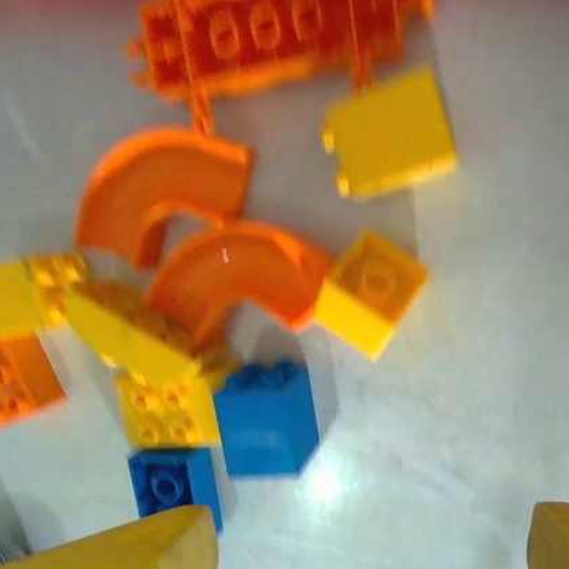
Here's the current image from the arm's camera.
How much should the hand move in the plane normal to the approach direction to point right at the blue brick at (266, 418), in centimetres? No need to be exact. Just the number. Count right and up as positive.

[-4, -5]

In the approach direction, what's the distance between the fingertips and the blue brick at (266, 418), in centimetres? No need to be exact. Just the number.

11

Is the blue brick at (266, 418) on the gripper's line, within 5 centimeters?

nope

